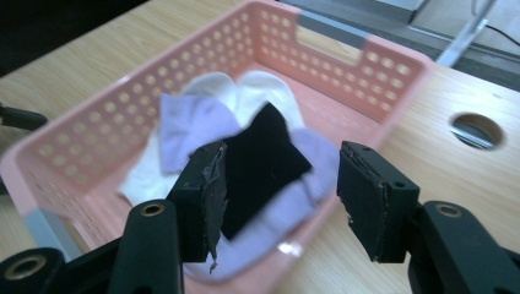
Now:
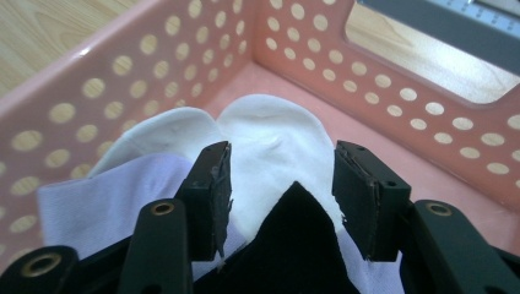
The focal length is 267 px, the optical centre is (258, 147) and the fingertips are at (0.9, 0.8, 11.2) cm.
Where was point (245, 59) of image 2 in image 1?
[252, 59]
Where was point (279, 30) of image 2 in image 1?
[267, 42]
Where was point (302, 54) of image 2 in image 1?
[279, 53]
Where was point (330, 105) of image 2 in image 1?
[295, 80]
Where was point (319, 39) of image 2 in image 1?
[285, 44]
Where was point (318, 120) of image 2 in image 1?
[286, 84]
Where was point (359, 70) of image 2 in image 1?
[304, 57]
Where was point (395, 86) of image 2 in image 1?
[320, 63]
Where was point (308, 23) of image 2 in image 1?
[279, 37]
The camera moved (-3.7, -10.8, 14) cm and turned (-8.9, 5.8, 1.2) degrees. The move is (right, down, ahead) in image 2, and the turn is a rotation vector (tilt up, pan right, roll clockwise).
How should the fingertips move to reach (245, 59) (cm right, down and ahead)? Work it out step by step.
Same point in image 1: (252, 59)
Lens distortion: small
With the camera's turn undone = (252, 59) rotated by (8.9, -5.8, -1.2) degrees = (221, 10)
Disparity in y = 10 - 59 = -49 px
Pixels from centre = 10 - 147 = -137 px
Depth = (focal length * move down - pixels from centre * move ahead) / disparity = (267 * (-10.8) - (-137) * 14) / (-49) = (-2883.6 - (-1918)) / (-49) = -965.6 / (-49) = 19.7 cm
Right of the camera = (x - centre x) * depth / focal length = (245 - 258) * 19.7 / 267 = -1.0 cm
Down from the camera = (y - centre y) * depth / focal length = (59 - 147) * 19.7 / 267 = -6.5 cm
Offset = (right, down, depth) - fingertips = (-1.0, -6.5, 19.7) - (0.9, 0.8, 11.2) = (-1.9, -7.3, 8.5) cm
Between the fingers? no
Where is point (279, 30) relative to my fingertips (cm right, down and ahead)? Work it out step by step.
Same point in image 1: (267, 42)
Lens distortion: small
With the camera's turn undone = (267, 42) rotated by (8.9, -5.8, -1.2) degrees = (237, -10)
Disparity in x = 237 - 279 = -42 px
Pixels from centre = 237 - 258 = -21 px
Depth = (focal length * move right - pixels from centre * move ahead) / disparity = (267 * (-3.7) - (-21) * 14) / (-42) = (-987.9 - (-294)) / (-42) = -693.9 / (-42) = 16.5 cm
Right of the camera = (x - centre x) * depth / focal length = (279 - 258) * 16.5 / 267 = 1.3 cm
Down from the camera = (y - centre y) * depth / focal length = (30 - 147) * 16.5 / 267 = -7.2 cm
Offset = (right, down, depth) - fingertips = (1.3, -7.2, 16.5) - (0.9, 0.8, 11.2) = (0.4, -8.0, 5.3) cm
Between the fingers? no
